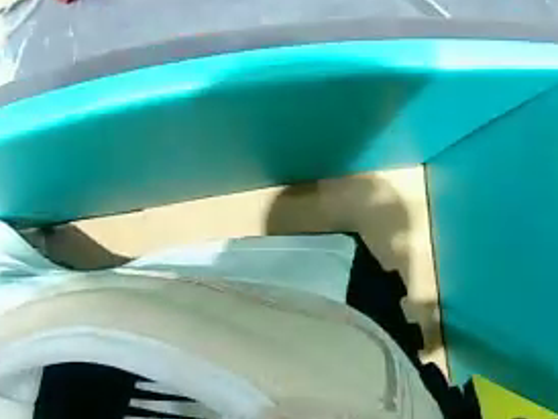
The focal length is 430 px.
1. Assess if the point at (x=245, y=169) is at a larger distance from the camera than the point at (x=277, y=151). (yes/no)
Yes.
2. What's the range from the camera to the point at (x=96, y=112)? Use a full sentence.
Seen from the camera, the point at (x=96, y=112) lies at a depth of 83 mm.
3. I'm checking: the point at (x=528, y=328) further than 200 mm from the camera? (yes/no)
No.
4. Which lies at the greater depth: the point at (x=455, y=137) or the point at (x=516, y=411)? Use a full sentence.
From the camera's viewpoint, the farther of the point at (x=455, y=137) and the point at (x=516, y=411) is the point at (x=455, y=137).
